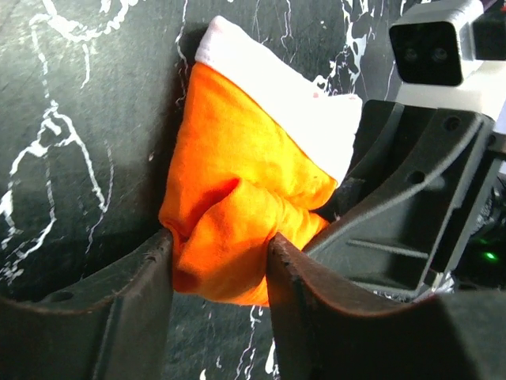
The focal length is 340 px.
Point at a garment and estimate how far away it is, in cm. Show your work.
Position in the image: (263, 150)
Opposite edges: (228, 301), (283, 62)
Size in pixels = sqrt((283 - 228)^2 + (301 - 62)^2) = 245 px
Actual size: about 10.2 cm
Distance from the camera = focal length * actual size / size in pixels = 340 * 10.2 / 245 = 14.2 cm
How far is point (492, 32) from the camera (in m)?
0.17
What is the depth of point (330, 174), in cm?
15.8
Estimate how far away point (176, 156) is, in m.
0.13
